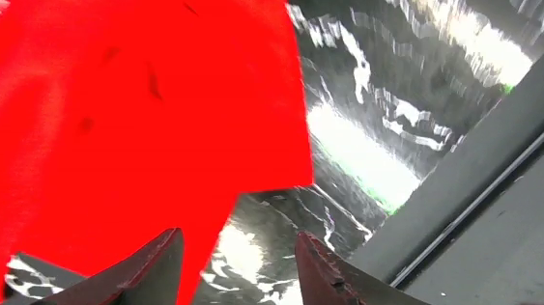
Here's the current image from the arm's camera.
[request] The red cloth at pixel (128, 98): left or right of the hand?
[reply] left
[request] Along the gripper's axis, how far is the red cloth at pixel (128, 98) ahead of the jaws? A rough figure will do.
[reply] 6 in
